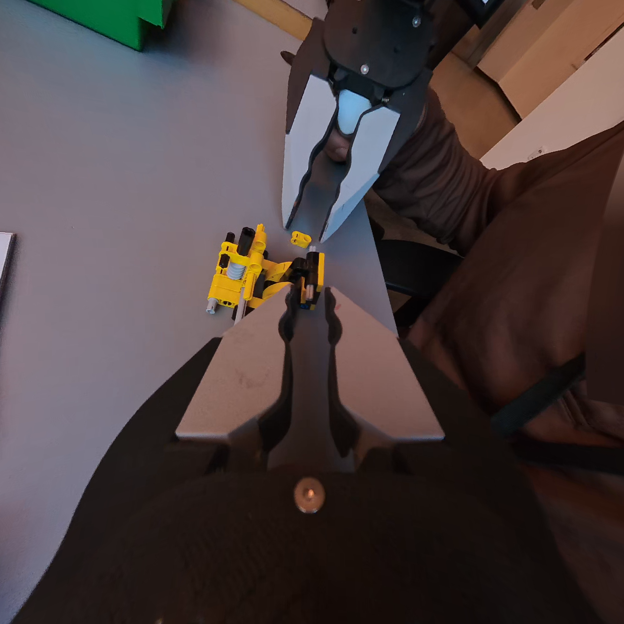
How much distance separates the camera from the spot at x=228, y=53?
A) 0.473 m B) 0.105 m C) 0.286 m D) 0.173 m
C)
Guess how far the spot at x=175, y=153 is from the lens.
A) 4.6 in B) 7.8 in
B)
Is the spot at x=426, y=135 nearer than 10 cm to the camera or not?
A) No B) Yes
A)
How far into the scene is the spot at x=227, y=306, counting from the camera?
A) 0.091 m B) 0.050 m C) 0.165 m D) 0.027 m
C)
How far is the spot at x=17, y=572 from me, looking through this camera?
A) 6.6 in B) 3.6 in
B)
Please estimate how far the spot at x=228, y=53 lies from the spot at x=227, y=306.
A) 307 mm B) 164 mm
A)
